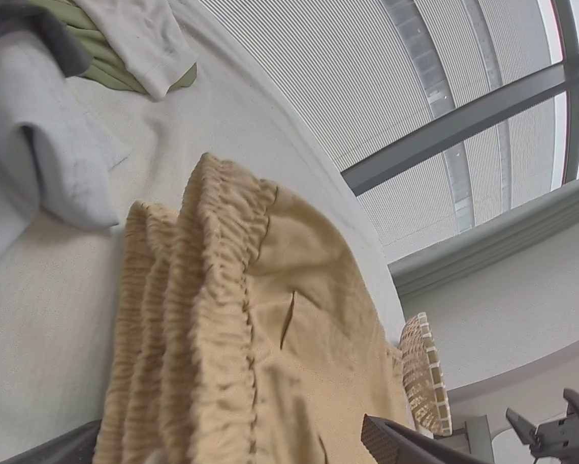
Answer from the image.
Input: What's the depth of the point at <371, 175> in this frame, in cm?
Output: Around 138.8 cm.
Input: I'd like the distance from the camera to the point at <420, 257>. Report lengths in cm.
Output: I'd estimate 169.2 cm.
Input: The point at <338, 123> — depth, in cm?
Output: About 127.7 cm.
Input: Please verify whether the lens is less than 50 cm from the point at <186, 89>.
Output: Yes.
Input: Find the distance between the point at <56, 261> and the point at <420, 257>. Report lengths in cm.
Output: Looks like 188.1 cm.
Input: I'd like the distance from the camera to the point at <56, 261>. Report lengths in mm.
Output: It's about 67 mm away.
